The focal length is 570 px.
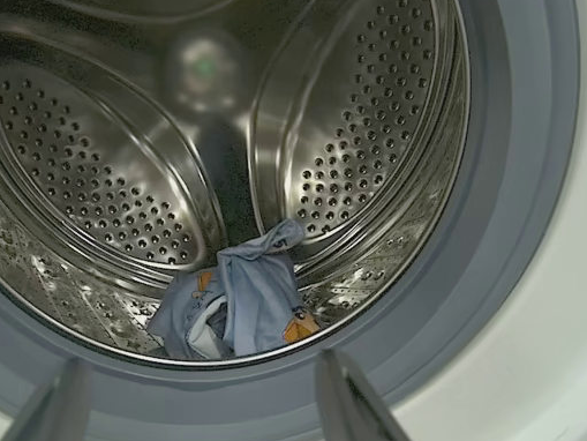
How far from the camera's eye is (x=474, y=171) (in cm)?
28.6

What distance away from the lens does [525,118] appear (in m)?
0.26

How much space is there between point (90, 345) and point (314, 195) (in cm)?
37.8

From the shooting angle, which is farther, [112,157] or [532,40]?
[112,157]

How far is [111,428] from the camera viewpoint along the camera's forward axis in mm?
305

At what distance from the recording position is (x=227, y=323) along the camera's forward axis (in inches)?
17.27

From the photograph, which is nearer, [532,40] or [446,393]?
[532,40]

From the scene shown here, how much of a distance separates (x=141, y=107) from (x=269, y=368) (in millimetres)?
375

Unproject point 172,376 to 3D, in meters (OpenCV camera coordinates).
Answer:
(-0.074, 0.097, 0.338)

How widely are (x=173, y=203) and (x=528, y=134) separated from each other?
47.2cm

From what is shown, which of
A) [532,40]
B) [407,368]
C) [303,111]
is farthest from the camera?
[303,111]

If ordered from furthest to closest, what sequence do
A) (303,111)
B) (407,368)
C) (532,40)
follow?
(303,111) → (407,368) → (532,40)

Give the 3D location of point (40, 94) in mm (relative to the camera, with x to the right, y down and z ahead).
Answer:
(-274, -138, 600)

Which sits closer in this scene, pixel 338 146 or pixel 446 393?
pixel 446 393

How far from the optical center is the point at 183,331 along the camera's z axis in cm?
43.7

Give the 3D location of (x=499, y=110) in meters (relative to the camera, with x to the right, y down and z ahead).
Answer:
(0.088, -0.047, 0.262)

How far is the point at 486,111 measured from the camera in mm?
271

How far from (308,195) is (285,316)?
251 millimetres

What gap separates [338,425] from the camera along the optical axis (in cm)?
9.1

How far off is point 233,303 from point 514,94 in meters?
0.26

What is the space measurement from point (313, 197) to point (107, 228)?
248 millimetres

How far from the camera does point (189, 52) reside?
1.912 ft

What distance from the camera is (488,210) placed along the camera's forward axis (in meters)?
0.28
